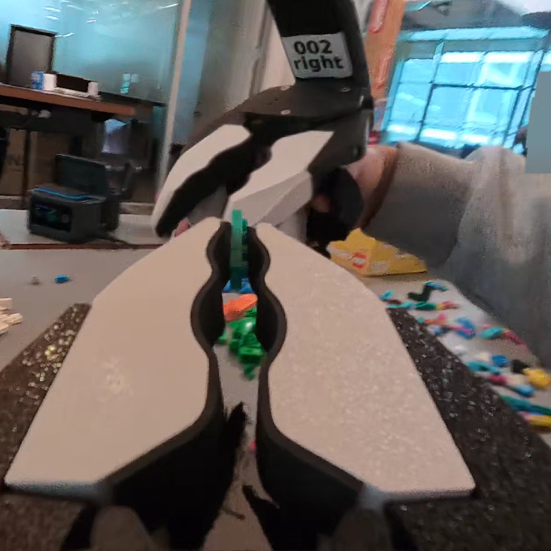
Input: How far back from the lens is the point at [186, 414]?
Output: The point at [186, 414] sits about 0.073 meters away.
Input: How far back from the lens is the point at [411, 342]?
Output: The point at [411, 342] sits about 0.090 meters away.
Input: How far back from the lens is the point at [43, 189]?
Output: The point at [43, 189] sits about 0.522 meters away.
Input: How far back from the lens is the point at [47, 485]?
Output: The point at [47, 485] sits about 0.062 meters away.
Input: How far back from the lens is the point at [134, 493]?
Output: The point at [134, 493] sits about 0.064 meters away.
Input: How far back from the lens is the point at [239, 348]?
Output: The point at [239, 348] sits about 0.348 meters away.
